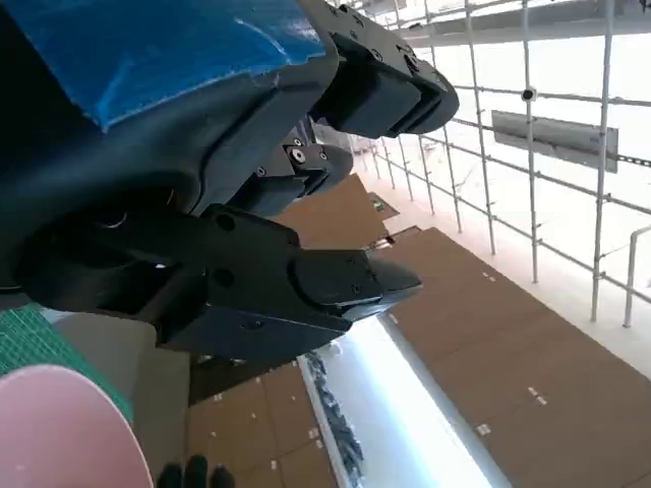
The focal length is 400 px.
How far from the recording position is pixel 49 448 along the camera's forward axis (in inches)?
11.12

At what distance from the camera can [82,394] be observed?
294 millimetres

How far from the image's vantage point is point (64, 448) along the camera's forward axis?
0.288 m

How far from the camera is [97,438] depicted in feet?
0.977

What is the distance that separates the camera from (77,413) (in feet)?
0.958

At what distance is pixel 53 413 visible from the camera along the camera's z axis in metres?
0.282

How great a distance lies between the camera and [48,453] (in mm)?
282

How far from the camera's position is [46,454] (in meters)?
0.281
